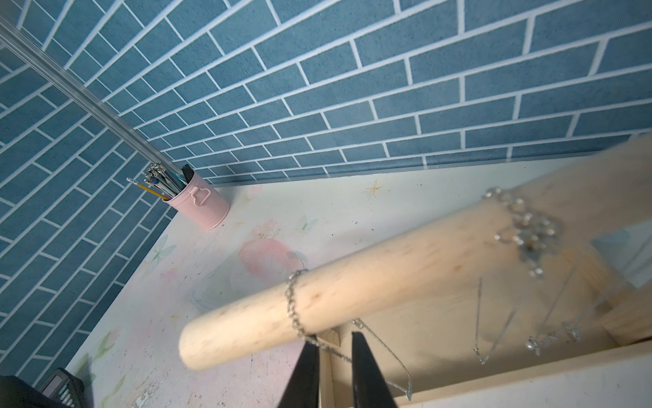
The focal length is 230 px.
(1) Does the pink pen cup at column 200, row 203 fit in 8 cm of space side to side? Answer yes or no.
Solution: no
